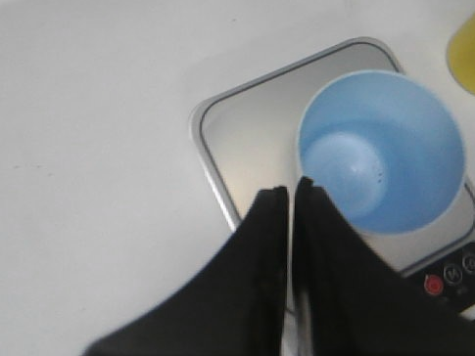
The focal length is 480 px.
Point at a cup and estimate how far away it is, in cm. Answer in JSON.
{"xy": [380, 142], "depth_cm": 26.9}
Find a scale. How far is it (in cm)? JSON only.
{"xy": [245, 127], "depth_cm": 29.3}
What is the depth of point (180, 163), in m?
0.319
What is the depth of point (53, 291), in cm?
28.8
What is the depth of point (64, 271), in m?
0.292
